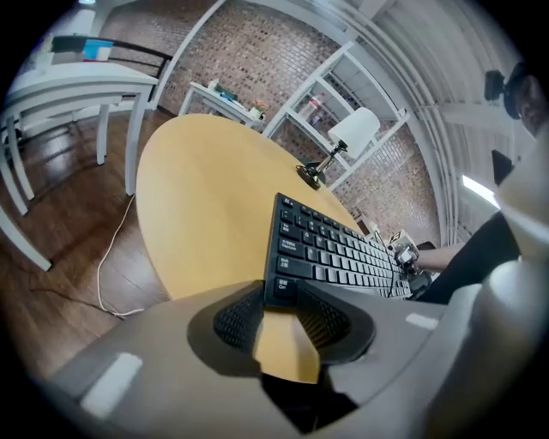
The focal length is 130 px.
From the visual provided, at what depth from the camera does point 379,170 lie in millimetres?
1751

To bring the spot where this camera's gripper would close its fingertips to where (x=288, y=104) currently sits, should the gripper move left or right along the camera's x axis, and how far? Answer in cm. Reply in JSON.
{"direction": "right", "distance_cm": 10.3}

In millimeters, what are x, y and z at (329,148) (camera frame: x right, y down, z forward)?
(556, -719, 1205)

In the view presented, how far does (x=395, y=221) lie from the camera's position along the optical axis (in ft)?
7.314

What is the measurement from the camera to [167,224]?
89 millimetres

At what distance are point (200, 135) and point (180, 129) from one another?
44 mm

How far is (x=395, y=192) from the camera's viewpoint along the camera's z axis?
189.7cm

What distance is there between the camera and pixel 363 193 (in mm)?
2022

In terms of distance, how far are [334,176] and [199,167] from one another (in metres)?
2.166

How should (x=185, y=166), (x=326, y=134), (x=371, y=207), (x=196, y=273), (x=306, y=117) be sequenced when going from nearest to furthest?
(x=196, y=273), (x=185, y=166), (x=306, y=117), (x=326, y=134), (x=371, y=207)

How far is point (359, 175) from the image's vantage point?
1865 millimetres

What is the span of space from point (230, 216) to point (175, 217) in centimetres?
5.9

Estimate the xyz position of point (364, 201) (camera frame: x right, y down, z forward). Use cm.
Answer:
(162.8, -28.3, 210.7)

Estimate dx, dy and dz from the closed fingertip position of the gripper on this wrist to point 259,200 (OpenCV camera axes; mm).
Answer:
(-36, -81, 99)

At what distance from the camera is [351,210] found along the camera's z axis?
2243mm

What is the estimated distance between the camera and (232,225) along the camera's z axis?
0.139 metres

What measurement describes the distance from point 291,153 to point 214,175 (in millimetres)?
1915

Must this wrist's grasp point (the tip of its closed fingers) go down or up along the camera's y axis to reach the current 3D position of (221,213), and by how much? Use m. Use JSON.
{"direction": "up", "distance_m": 0.058}

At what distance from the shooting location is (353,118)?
37.2 centimetres

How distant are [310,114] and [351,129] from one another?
0.973m

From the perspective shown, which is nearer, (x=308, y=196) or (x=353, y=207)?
(x=308, y=196)

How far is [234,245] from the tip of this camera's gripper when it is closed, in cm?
5.7

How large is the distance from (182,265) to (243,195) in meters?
0.128

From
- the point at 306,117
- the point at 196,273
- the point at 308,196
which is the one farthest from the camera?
the point at 306,117

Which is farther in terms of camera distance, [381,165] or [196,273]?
[381,165]

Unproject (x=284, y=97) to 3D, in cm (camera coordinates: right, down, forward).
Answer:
(10.5, -165.0, 139.2)

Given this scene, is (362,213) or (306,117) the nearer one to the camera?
(306,117)
